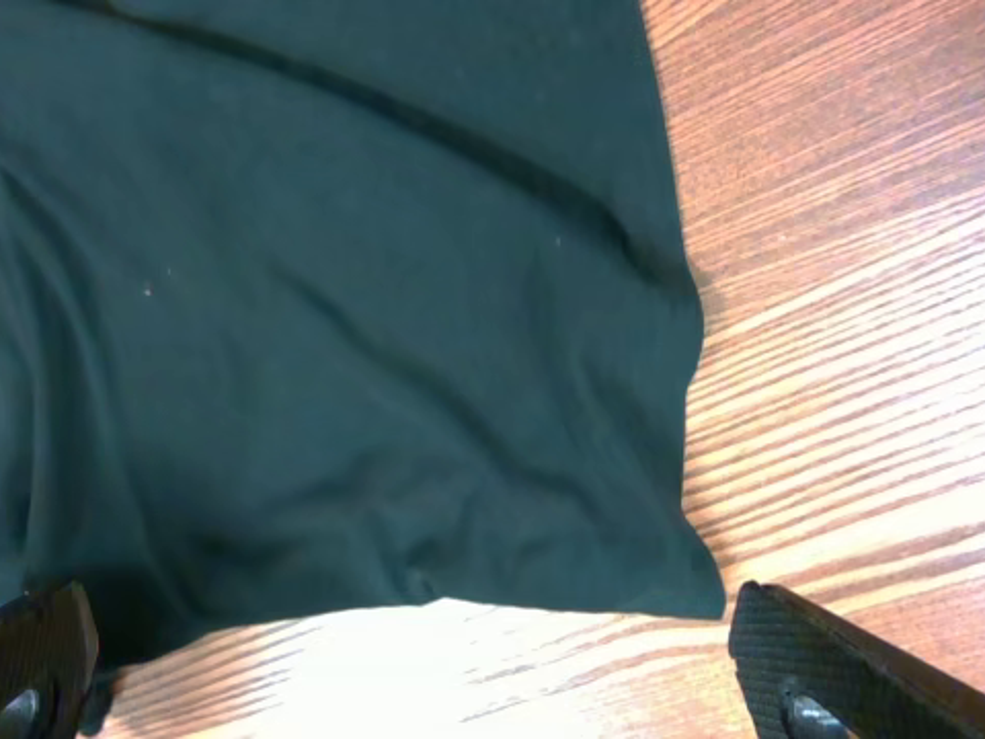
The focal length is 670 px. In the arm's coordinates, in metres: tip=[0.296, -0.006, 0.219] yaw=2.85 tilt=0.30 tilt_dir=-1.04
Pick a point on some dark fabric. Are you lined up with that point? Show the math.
Dark fabric: at (239, 315)
Going straight down, the gripper lands at: (537, 336)
Gap right in the picture ≈ -0.156 m
Gap up in the picture ≈ 0.003 m
Picture right, in the arm's axes = (cos(yaw), sin(yaw)) = (cos(2.85), sin(2.85)) = (-0.958, 0.287)
Picture up, in the arm's axes = (-sin(yaw), cos(yaw)) = (-0.287, -0.958)
Move = gap right × picture right + gap up × picture up = -0.156 × (-0.958, 0.287) + 0.003 × (-0.287, -0.958) = (0.149, -0.048) m
New position = tip + move = (0.296, -0.006) + (0.149, -0.048) = (0.445, -0.054) m
Distance to move = √(0.149² + (-0.048)²) = 0.157 m
Lined up (within 0.02 m)? 0.157 ≥ 0.02, so no
